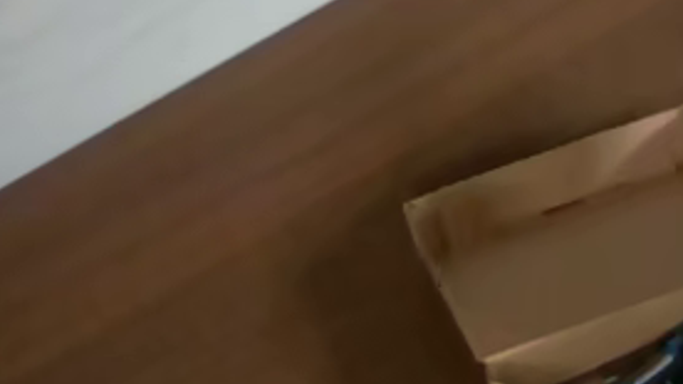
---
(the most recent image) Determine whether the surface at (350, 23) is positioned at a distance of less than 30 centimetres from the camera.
No
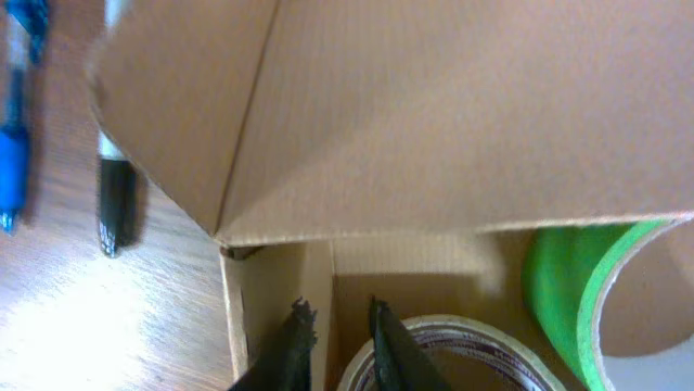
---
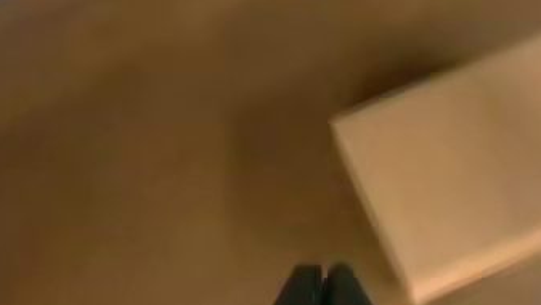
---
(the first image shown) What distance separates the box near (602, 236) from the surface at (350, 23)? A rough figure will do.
26 centimetres
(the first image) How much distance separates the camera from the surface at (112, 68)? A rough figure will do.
59 centimetres
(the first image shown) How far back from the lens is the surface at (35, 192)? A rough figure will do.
63 centimetres
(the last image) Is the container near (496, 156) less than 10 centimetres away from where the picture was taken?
No
